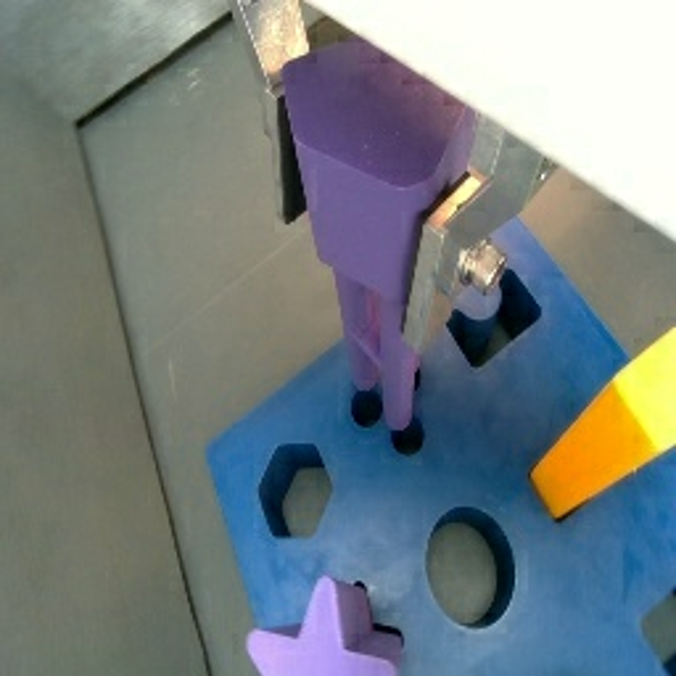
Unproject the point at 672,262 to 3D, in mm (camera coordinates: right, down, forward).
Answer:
(244, -42, 292)

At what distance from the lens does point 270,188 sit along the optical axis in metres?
0.380

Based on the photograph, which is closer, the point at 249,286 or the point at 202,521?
the point at 202,521

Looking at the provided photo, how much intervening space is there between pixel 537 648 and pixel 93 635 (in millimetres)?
234

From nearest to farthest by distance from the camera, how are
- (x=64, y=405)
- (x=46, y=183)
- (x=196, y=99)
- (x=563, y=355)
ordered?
(x=563, y=355) → (x=64, y=405) → (x=46, y=183) → (x=196, y=99)

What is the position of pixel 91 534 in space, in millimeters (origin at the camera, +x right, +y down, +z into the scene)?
(-149, 90, 255)

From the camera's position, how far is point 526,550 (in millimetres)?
206

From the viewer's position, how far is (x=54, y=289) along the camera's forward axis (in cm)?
32.9

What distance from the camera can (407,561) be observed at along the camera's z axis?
0.214m

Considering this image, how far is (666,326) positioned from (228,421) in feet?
1.024

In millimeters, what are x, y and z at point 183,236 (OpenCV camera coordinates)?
(-135, -72, 380)

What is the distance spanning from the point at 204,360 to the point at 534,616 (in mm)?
257

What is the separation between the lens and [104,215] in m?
0.408

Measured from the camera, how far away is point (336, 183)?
0.403ft

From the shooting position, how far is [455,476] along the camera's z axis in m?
0.223

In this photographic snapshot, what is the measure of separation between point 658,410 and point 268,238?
296 mm

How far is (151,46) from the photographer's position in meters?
0.454

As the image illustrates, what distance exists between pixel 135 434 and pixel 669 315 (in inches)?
15.10

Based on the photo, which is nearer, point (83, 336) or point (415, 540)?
point (415, 540)

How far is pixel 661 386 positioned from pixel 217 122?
0.409 metres

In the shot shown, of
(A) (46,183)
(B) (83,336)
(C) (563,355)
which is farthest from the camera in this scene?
(A) (46,183)

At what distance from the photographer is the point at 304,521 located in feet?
0.902

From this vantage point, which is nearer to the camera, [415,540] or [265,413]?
[415,540]
